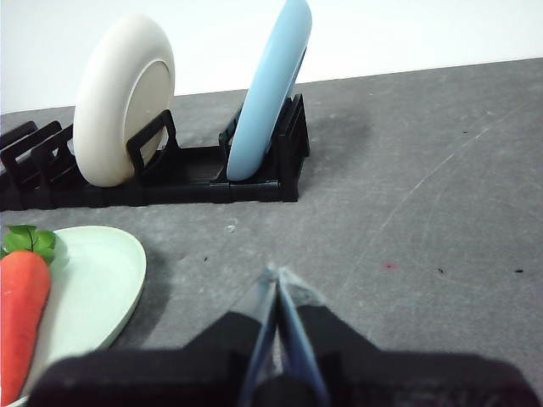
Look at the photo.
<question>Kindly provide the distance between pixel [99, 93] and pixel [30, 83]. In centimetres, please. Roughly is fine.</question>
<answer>About 69 cm, straight-line.</answer>
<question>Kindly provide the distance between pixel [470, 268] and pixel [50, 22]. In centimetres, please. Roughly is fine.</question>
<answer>About 90 cm, straight-line.</answer>
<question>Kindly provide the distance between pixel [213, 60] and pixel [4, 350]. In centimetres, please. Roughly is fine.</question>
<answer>About 63 cm, straight-line.</answer>
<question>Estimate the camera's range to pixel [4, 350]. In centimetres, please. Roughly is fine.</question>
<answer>About 25 cm from the camera.</answer>
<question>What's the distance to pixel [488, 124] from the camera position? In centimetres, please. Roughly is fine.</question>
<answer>About 47 cm.</answer>
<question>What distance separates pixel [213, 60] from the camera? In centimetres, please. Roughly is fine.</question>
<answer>Approximately 76 cm.</answer>
